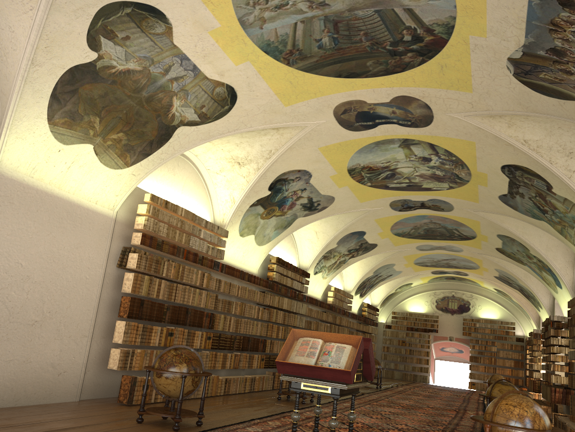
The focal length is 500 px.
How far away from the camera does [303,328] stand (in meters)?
23.4

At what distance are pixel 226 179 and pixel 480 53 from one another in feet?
27.2

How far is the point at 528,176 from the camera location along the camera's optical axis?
13.1 m

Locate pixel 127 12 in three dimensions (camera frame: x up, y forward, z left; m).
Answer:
(3.57, 8.35, 2.69)

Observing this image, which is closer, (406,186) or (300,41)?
(300,41)

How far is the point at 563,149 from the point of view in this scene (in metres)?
11.3

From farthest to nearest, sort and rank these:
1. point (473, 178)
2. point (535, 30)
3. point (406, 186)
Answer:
point (406, 186), point (473, 178), point (535, 30)

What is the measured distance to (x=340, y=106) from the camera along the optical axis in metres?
12.2

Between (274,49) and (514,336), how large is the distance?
31613 mm

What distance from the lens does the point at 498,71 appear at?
9.21 metres

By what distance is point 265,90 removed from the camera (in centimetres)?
1122

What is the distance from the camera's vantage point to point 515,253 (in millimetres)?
21605

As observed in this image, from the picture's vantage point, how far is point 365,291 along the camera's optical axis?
32082 mm

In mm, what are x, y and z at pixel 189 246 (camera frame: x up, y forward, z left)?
(-541, 13412, 2640)

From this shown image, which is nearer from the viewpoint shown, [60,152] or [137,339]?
[60,152]

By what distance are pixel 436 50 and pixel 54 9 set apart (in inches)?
261

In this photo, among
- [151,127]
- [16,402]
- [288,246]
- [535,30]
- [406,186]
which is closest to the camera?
[535,30]

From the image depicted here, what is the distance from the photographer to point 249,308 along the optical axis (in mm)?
16800

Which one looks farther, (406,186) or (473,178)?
(406,186)

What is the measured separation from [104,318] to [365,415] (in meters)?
7.43

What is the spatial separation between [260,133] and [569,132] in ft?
23.9

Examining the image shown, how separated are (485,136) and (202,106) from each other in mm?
6813

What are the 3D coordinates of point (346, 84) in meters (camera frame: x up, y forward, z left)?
(3.18, 11.17, -1.33)
